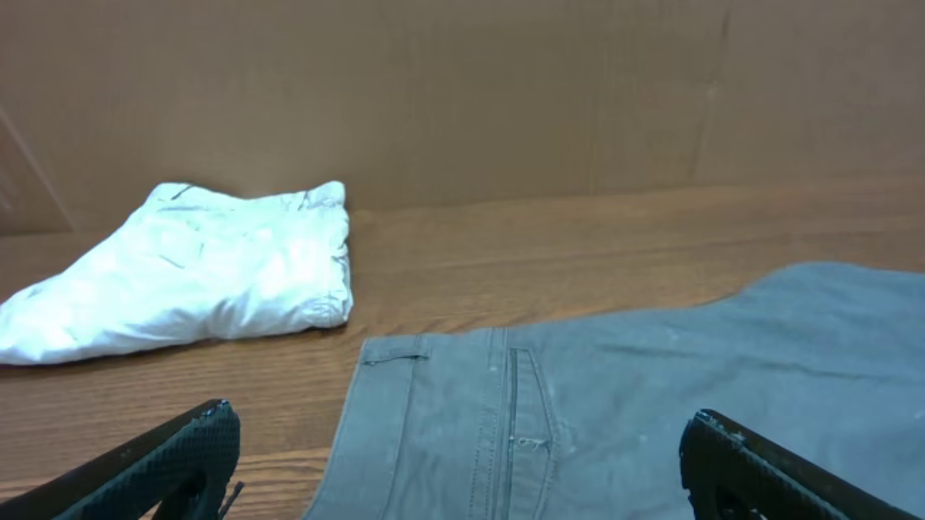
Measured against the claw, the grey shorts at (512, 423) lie right.
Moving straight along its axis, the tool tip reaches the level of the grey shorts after 15.8 cm.
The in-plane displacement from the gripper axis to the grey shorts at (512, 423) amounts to 3.2 cm right and 15.8 cm down.
